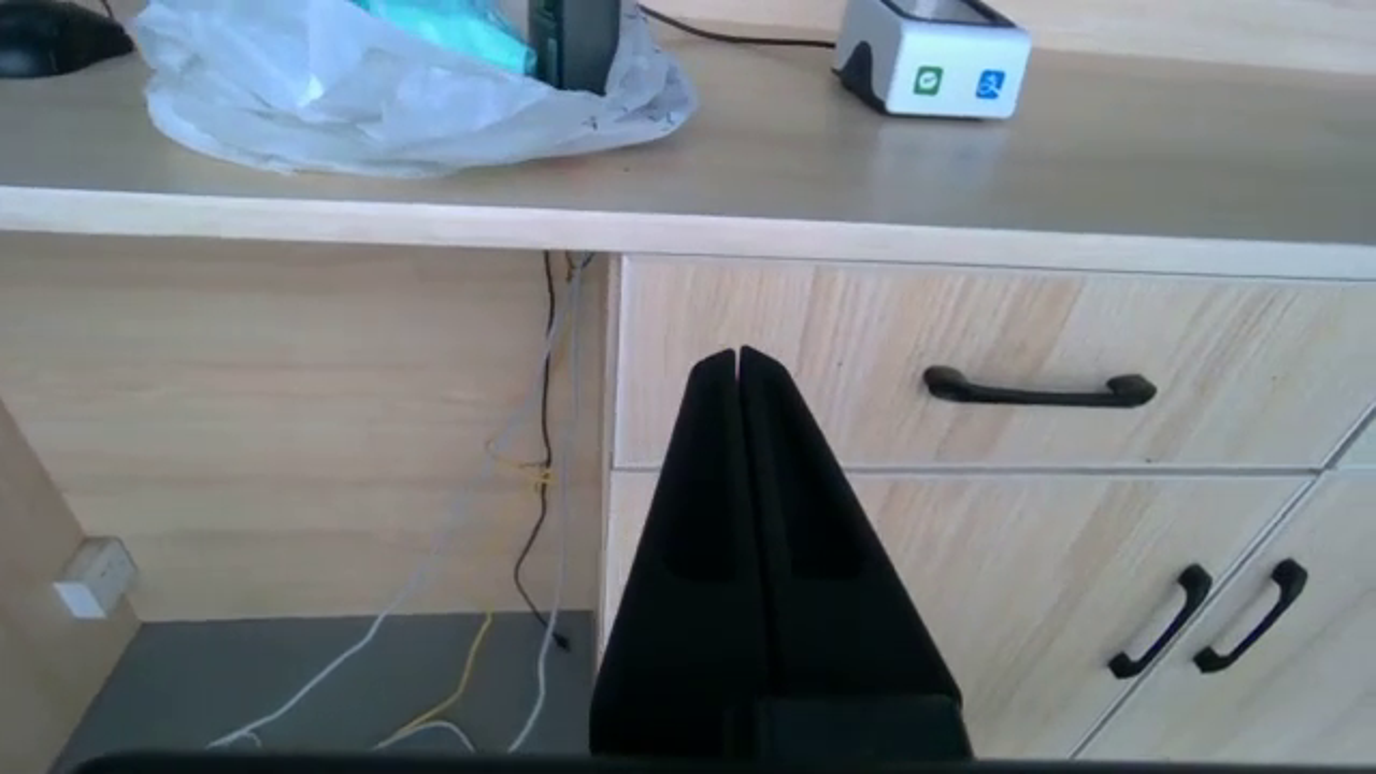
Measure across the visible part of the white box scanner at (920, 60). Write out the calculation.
Physical span ≈ 13.0 cm
Endpoints: (835, 60), (1026, 60)
Span in the image = 1026 − 835 = 191 px
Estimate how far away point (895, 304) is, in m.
0.34
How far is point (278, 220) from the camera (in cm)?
30.1
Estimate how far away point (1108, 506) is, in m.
0.42
